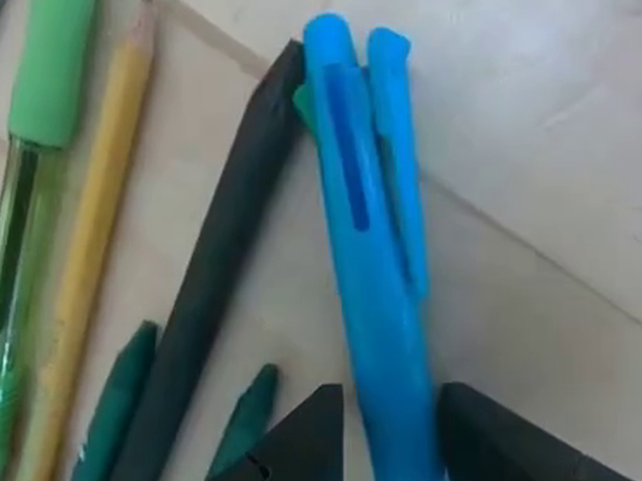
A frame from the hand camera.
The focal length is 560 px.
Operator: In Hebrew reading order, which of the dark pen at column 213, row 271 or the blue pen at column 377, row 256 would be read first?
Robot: the blue pen
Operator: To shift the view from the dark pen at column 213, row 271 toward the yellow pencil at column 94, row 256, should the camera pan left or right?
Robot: left
